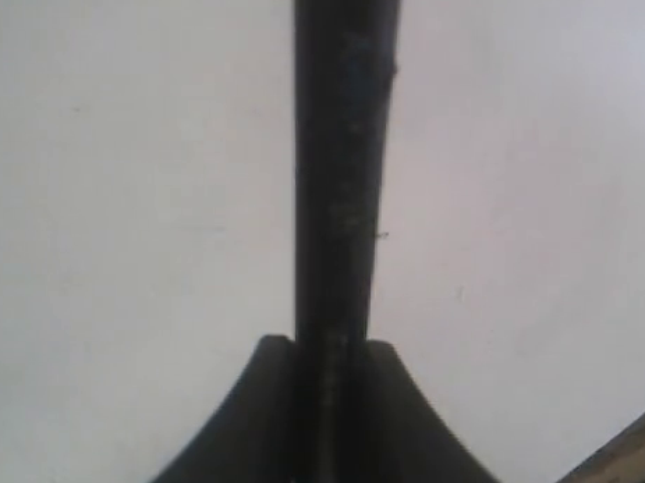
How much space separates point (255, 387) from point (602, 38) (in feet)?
0.654

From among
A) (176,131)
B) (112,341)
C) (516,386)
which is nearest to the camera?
(176,131)

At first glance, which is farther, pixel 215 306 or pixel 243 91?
pixel 215 306

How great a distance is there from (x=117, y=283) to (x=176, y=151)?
0.046 m

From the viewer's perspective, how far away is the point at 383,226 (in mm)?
243

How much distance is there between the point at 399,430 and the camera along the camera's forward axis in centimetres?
8.9

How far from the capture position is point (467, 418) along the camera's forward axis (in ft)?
1.074

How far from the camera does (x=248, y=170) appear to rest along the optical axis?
209 mm

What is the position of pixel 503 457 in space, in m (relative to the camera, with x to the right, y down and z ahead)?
(0.095, 0.114, 0.361)

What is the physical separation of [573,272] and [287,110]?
16.4 cm

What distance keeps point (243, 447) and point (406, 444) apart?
20 mm

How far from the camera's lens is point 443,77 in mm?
221

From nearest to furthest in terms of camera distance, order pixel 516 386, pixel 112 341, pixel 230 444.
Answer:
pixel 230 444 → pixel 112 341 → pixel 516 386

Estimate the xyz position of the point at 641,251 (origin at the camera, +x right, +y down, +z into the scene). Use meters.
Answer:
(0.147, 0.005, 0.316)

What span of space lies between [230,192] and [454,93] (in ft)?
0.265

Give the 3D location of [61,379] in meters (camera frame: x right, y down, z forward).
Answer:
(-0.083, 0.044, 0.221)

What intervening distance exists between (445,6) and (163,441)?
0.179 meters

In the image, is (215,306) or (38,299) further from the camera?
(215,306)

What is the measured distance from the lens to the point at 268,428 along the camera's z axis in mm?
90

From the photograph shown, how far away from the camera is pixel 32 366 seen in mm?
214

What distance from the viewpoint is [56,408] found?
0.226 meters

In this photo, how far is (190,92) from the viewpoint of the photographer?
0.623 feet
